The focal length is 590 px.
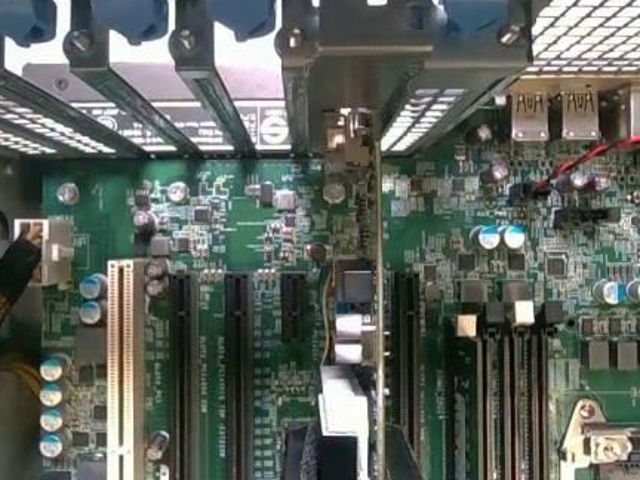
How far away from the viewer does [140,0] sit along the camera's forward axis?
9.6 cm

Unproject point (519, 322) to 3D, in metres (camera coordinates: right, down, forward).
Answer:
(0.068, 0.028, 0.203)

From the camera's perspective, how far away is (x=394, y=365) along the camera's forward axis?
218 millimetres

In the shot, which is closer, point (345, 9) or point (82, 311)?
point (345, 9)

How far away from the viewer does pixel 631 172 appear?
0.732 feet

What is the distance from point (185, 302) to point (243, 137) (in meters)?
0.07

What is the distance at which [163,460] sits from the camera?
216 mm

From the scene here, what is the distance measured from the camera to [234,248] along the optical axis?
219 mm

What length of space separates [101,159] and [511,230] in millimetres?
155

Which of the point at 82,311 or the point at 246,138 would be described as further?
the point at 82,311

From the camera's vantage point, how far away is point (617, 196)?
223 millimetres

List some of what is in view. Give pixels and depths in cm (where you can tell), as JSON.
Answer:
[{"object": "case", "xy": [581, 30], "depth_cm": 14.9}, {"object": "gpu", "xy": [357, 295]}, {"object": "motherboard", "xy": [240, 220], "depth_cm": 21.9}]

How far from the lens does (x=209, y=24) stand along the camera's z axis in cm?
10.7

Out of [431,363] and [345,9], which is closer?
[345,9]

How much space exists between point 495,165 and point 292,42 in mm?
125

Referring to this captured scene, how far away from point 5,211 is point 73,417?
8.0cm

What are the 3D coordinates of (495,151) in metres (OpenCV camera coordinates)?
(0.066, -0.033, 0.221)

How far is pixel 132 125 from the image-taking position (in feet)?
0.55
